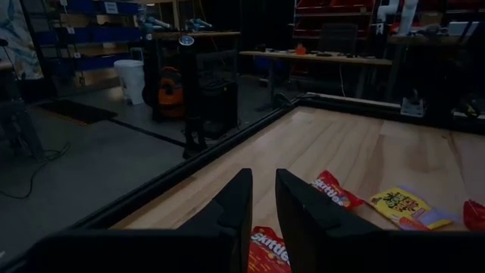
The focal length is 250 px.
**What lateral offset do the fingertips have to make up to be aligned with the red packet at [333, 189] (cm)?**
My estimate is 11.7 cm to the right.

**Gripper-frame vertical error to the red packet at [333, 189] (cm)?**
The gripper should go 13.3 cm down.

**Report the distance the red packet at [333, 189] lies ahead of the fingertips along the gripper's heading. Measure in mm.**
I'd say 211 mm.

